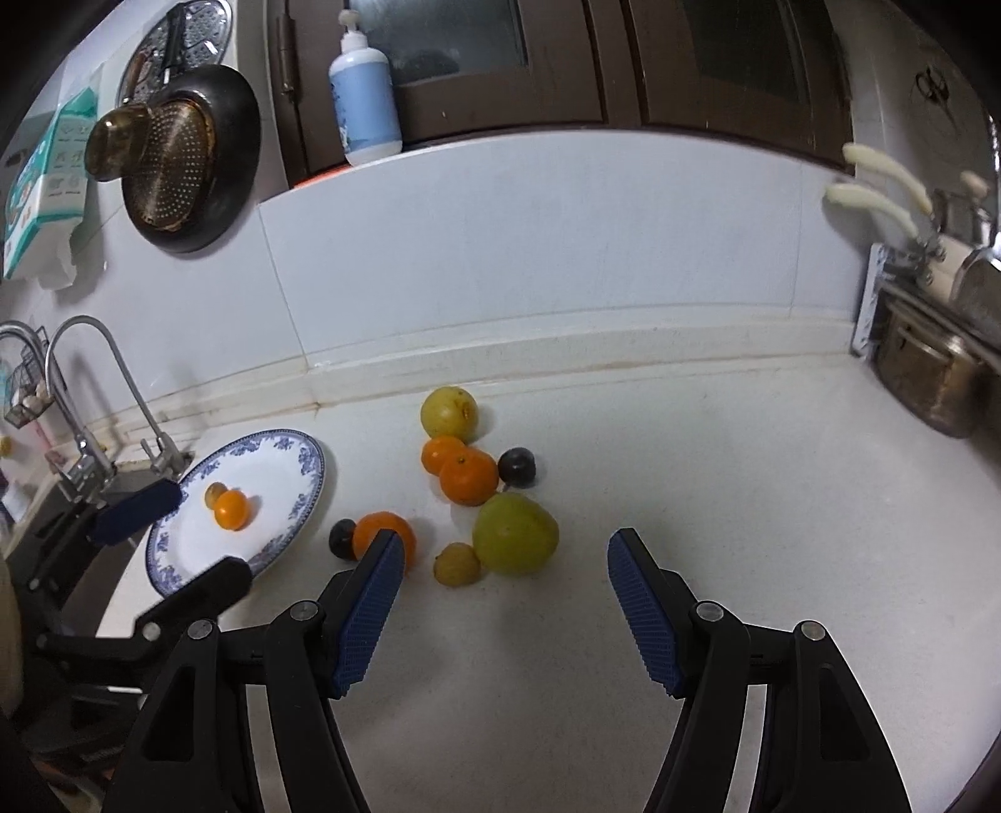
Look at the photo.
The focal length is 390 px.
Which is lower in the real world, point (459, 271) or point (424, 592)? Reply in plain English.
It's point (424, 592).
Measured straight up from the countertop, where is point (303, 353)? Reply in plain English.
Its height is 6.3 centimeters.
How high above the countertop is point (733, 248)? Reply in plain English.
Its height is 12.9 centimeters.
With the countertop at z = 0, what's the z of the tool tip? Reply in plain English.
The drop is 9.4 centimeters.
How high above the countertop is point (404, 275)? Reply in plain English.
It's 12.5 centimeters up.
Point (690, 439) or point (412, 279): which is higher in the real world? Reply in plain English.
It's point (412, 279).
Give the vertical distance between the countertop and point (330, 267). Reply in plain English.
Its height is 15.1 centimeters.
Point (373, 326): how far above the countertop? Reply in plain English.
It's 7.7 centimeters up.
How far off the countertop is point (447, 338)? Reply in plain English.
It's 5.1 centimeters up.
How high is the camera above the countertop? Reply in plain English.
It's 20.1 centimeters up.
